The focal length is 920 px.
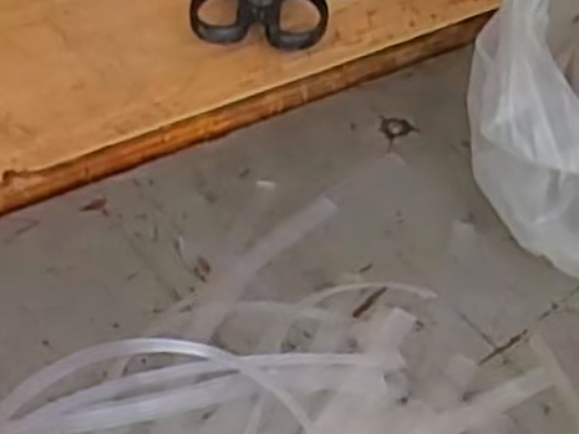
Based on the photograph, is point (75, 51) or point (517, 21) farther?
point (75, 51)

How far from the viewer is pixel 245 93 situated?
0.467 meters

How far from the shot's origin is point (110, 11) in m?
0.524

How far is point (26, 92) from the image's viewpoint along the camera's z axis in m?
0.457

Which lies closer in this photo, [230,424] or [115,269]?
[230,424]

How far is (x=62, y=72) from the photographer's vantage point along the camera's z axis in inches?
18.63

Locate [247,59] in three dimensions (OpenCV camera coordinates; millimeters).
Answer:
(-22, -83, 483)

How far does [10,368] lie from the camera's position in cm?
34.6

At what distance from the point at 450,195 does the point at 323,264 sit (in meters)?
0.075

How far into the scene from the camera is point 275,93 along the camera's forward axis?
47.7cm

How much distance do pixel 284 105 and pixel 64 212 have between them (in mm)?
132

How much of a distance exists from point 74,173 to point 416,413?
0.195 m

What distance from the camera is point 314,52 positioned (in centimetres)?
49.4

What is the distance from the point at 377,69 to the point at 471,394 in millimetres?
221

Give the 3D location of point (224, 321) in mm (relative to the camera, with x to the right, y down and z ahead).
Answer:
(-25, 40, 356)

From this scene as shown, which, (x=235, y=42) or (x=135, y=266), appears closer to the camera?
(x=135, y=266)

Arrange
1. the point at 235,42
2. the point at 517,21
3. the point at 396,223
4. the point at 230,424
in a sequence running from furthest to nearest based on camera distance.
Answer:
the point at 235,42, the point at 396,223, the point at 517,21, the point at 230,424

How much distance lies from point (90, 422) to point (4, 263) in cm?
9.6

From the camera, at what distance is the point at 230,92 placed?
1.519ft

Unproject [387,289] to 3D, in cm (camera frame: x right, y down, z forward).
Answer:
(4.0, 3.0, 38.2)

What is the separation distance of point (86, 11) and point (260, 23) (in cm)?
10.7

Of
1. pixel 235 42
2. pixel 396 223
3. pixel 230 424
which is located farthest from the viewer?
pixel 235 42

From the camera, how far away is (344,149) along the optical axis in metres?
0.453
